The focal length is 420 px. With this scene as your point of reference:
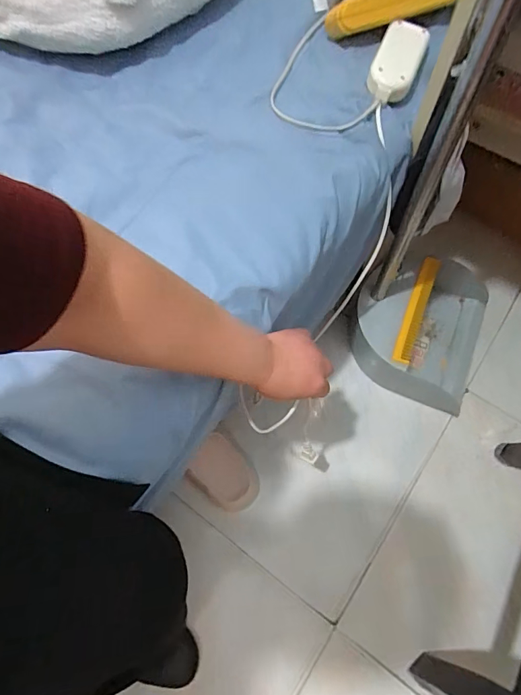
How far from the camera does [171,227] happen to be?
479 millimetres

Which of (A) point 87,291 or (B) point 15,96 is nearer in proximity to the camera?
(A) point 87,291

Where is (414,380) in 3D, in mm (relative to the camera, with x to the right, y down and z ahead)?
(306, 65, 822)

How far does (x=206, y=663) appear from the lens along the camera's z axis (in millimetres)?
667

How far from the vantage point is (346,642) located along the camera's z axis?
2.232 feet

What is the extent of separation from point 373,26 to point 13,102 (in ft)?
1.65

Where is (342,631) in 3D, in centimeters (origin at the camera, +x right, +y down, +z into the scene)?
(13.5, 47.0, 68.7)

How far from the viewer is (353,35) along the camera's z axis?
1.888 feet

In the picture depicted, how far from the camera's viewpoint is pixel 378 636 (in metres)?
0.68

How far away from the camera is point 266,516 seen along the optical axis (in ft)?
2.49

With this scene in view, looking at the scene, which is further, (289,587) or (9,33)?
(289,587)

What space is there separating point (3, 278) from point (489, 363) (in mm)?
993

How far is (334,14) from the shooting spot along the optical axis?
1.863 ft

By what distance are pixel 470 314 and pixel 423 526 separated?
45.7cm

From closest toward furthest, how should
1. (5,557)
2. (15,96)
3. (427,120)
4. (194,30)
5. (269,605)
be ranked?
(5,557) < (427,120) < (15,96) < (194,30) < (269,605)

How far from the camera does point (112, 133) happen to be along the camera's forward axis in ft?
1.84

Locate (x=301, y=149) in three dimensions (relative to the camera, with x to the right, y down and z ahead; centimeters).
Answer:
(5.1, -24.5, 51.5)

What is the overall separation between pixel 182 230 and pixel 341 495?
0.56m

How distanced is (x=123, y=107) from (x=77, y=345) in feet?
1.44

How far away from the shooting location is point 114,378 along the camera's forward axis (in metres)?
0.40

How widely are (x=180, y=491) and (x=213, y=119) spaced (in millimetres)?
597

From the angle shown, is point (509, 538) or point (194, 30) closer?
point (194, 30)

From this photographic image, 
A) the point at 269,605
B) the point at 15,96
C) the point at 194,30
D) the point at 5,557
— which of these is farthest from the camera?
the point at 269,605
